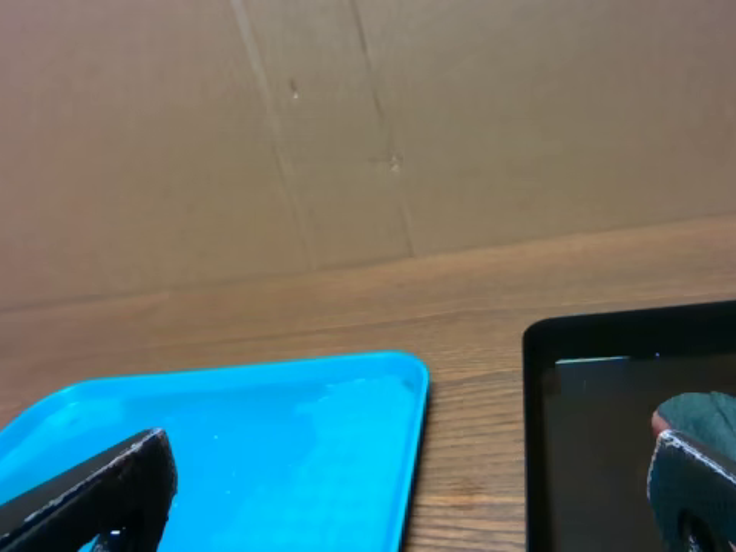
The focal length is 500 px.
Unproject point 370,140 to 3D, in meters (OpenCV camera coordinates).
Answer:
(0.004, -0.165, 0.605)

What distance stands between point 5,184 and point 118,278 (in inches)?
8.29

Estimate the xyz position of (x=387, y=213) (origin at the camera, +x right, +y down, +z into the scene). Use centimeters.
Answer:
(2.6, -8.0, 64.1)

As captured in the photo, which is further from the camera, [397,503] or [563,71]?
[563,71]

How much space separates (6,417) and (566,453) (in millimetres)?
567

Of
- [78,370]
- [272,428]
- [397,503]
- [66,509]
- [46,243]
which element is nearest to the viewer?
[66,509]

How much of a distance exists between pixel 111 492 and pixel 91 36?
725 millimetres

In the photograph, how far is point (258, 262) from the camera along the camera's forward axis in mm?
727

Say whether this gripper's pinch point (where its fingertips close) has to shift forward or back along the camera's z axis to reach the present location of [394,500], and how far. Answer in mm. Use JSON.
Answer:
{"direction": "forward", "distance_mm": 216}

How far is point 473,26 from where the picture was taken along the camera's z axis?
1.707 ft

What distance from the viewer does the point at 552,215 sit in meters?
0.584

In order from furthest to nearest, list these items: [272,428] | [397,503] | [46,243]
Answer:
[46,243] > [272,428] > [397,503]

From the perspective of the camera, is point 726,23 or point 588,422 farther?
point 726,23

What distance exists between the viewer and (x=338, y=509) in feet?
1.038

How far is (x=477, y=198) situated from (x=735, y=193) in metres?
0.286

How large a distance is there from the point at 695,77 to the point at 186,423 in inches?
23.58

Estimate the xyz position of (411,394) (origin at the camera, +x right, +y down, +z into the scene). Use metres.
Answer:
(0.036, 0.095, 0.399)

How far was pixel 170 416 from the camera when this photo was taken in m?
0.467

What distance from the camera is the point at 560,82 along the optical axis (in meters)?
0.519

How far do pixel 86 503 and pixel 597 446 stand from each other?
300mm

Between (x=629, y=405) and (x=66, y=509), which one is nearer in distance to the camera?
(x=66, y=509)

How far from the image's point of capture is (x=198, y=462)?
0.398 metres

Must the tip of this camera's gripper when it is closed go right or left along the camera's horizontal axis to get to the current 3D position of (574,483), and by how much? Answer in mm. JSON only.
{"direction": "right", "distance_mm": 113}

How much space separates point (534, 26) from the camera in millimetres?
504

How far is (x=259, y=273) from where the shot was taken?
73.5cm

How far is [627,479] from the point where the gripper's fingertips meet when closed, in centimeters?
24.2

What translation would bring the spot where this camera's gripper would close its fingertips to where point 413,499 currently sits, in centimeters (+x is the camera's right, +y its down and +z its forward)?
(2.1, 10.6, 21.6)
